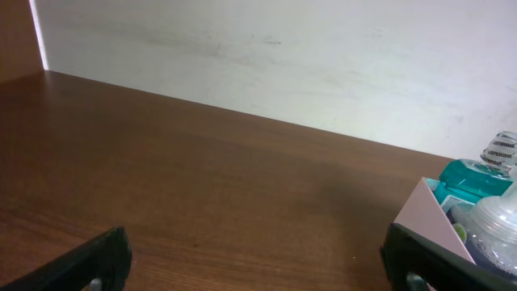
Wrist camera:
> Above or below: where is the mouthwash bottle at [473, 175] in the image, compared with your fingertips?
In the image, the mouthwash bottle at [473, 175] is above the fingertips.
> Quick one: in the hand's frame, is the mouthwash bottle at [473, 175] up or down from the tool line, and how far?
Go 8.0 cm down.
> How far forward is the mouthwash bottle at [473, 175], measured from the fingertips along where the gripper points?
The mouthwash bottle at [473, 175] is 16.9 cm ahead.
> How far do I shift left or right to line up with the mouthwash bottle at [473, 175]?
Approximately 23.3 cm right.
